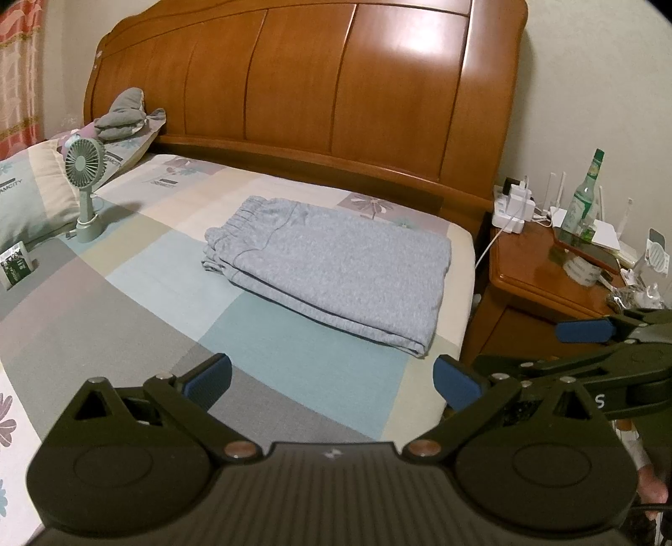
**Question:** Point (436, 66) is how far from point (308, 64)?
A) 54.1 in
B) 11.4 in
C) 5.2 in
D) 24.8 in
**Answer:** B

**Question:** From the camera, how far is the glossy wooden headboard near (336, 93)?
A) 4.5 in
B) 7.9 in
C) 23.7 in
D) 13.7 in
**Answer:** C

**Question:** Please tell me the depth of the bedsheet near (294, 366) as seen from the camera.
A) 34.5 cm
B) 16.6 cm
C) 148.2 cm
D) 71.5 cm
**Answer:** A

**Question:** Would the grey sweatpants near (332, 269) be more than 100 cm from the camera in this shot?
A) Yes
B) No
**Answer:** B

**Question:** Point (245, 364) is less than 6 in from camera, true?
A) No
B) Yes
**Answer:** A

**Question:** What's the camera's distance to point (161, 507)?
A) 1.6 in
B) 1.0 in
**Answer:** A

